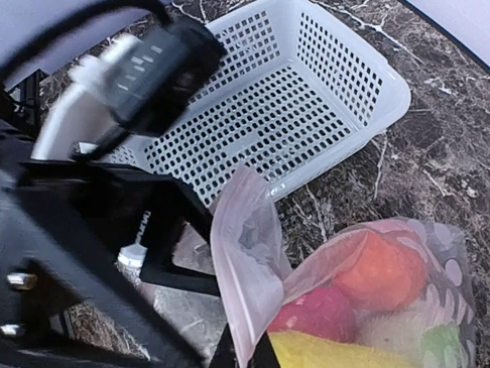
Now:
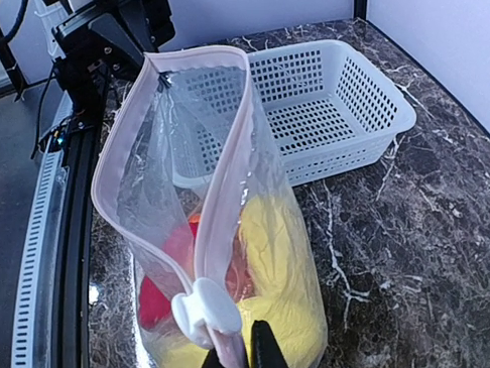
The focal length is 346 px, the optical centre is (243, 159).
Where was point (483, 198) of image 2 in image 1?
out of view
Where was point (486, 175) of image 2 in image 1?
out of view
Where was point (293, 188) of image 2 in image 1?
[275, 205]
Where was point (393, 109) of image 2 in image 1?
[377, 81]
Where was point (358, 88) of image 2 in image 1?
[324, 51]
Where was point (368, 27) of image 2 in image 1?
out of view
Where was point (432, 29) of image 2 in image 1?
out of view
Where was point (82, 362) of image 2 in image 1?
out of view
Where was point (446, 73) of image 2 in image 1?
out of view
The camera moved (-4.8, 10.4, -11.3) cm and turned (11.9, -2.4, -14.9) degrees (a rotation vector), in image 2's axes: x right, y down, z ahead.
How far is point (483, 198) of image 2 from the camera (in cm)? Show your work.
In image 1: out of view, so can't triangulate
Depth by eye ≈ 44.2 cm
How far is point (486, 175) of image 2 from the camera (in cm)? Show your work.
In image 1: out of view, so can't triangulate
Depth by eye ≈ 46.9 cm
